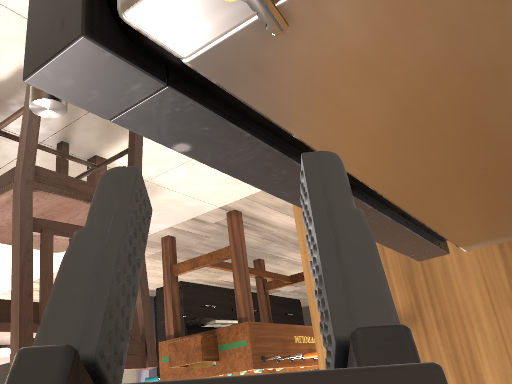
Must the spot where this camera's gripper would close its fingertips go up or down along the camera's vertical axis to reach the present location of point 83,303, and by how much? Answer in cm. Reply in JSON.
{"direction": "down", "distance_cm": 2.4}

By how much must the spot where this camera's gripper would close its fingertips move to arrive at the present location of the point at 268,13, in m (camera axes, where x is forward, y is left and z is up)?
(0.063, -0.014, 0.070)

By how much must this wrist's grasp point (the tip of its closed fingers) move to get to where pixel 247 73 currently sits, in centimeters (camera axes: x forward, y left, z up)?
(10.1, -0.5, 5.5)

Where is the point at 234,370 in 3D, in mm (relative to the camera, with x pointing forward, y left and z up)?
(2488, 113, -935)

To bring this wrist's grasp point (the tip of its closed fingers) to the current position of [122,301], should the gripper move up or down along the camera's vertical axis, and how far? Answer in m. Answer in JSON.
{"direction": "down", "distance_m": 0.026}

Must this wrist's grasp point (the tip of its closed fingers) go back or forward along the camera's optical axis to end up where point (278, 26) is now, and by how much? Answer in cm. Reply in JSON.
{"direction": "forward", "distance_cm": 7.1}

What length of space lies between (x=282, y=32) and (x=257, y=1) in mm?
22

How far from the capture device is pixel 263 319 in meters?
3.723

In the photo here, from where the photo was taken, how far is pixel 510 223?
0.543 metres

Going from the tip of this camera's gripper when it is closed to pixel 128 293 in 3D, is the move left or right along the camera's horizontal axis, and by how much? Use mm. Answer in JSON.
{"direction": "left", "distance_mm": 20}

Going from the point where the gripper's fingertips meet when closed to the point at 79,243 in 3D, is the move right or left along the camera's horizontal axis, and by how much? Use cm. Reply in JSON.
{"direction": "left", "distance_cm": 3.0}

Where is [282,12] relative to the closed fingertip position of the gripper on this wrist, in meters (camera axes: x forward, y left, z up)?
(0.067, -0.020, 0.072)

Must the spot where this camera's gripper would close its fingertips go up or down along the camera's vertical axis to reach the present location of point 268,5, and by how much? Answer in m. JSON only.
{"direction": "up", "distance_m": 0.072}

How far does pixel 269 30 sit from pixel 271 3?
0.015 m

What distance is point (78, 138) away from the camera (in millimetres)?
1895

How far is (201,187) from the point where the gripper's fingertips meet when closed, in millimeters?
2359

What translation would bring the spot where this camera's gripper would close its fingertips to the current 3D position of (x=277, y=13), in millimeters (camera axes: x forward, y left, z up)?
(64, -18, 70)

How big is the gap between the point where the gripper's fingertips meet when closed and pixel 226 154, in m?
0.185

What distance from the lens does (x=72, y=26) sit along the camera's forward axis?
20.7 centimetres
